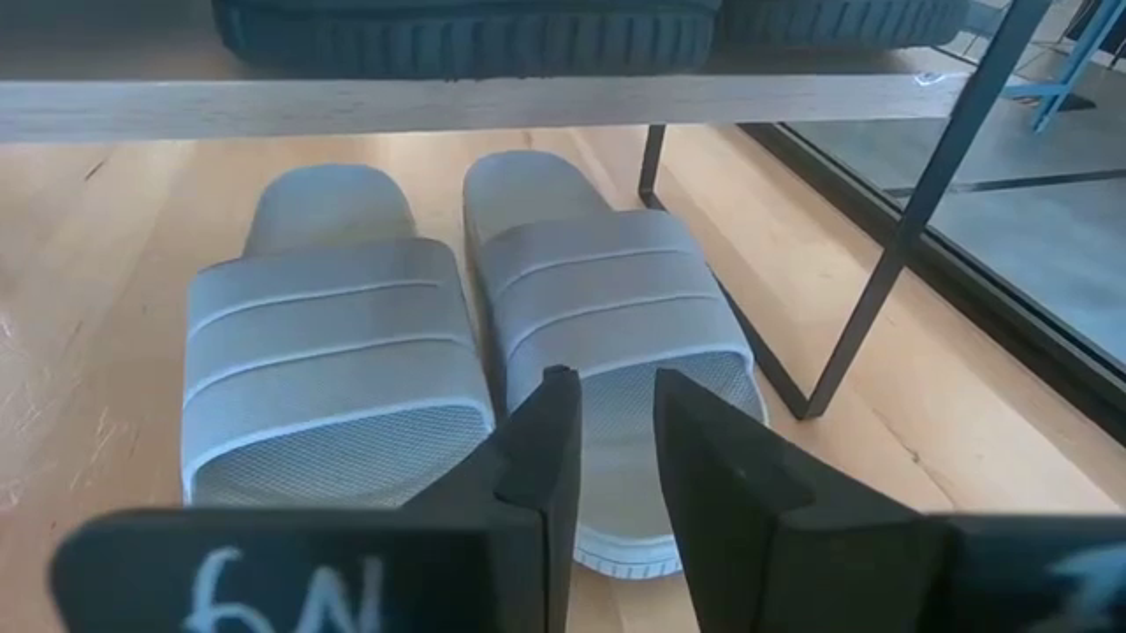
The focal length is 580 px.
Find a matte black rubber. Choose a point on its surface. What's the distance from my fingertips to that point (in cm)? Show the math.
Where the fingertips would meet: at (616, 413), depth ≈ 10.9 cm
Matte black rubber: at (467, 41), depth ≈ 12.0 cm
Forward = object depth - fingertip depth = 12.0 - 10.9 = 1.1 cm
Right of the fingertips ≈ -3.0 cm
Down from the fingertips ≈ -7.6 cm
Straight-line distance = √(forward² + right² + down²) = √(1.1² + (-3.0)² + (-7.6)²) = 8.2 cm
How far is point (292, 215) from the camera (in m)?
0.279
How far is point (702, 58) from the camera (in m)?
0.134
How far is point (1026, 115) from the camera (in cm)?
254.9
